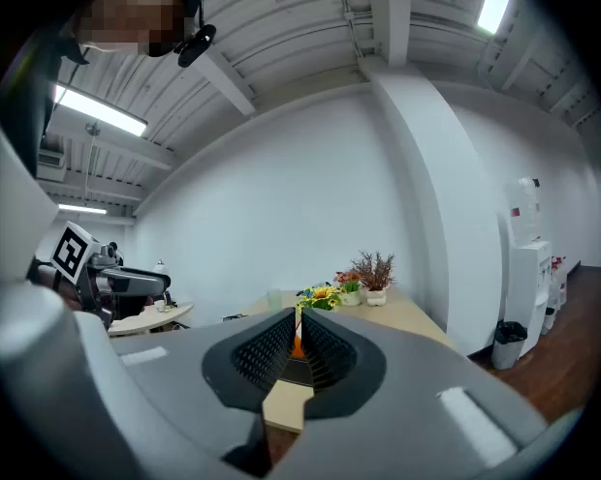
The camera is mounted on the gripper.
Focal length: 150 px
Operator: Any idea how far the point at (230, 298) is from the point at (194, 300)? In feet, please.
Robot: About 2.4 ft.
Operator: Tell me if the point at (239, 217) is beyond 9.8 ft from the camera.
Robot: No.
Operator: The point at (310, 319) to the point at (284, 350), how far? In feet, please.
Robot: About 0.1 ft.
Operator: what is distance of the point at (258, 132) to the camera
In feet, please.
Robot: About 4.4 ft.
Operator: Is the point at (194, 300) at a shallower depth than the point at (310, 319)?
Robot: No.
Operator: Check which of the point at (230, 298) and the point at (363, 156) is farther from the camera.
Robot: The point at (230, 298).
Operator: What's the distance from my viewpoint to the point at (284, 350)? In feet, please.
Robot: About 0.3 ft.
